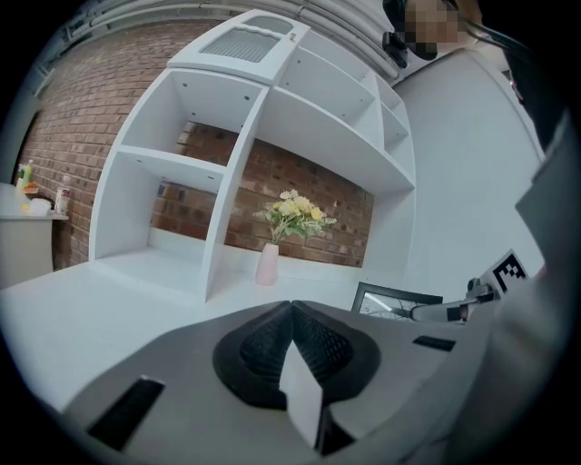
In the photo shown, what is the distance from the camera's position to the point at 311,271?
551 mm

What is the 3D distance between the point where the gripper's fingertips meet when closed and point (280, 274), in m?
0.410

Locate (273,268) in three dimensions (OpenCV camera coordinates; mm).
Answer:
(-47, 111, 389)

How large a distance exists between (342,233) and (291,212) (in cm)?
44.3

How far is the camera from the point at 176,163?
0.617 ft

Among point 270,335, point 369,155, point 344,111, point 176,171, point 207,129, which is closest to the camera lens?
point 270,335

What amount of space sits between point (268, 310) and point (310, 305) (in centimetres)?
3.2

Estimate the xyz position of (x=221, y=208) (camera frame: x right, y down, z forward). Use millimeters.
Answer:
(-117, -38, 221)

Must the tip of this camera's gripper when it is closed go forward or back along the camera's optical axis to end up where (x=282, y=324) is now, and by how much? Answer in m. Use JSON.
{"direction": "back", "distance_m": 0.020}

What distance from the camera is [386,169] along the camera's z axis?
442 millimetres

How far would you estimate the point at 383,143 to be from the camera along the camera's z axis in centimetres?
38.3

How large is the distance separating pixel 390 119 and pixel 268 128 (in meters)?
0.597

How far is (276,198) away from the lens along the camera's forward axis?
573 millimetres

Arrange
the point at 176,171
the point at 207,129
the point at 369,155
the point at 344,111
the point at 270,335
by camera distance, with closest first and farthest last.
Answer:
the point at 270,335, the point at 176,171, the point at 369,155, the point at 207,129, the point at 344,111

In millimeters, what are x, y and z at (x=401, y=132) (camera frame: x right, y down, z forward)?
(585, -515, 500)

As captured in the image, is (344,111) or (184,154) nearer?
(184,154)

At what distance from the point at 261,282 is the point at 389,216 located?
0.652 m

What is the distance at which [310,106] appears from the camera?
27.9 cm

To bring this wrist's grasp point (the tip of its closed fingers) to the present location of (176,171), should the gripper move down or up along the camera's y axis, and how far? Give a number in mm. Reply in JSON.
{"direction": "up", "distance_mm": 183}

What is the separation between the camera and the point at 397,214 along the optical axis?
553mm

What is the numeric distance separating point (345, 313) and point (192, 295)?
27.4cm

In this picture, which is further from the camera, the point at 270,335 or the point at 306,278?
the point at 306,278

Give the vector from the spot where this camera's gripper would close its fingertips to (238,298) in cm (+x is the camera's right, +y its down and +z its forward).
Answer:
(-12.0, 9.5, 16.1)

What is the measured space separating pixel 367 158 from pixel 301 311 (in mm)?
536

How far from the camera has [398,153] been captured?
0.552m

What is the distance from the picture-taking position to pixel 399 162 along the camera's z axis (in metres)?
0.547
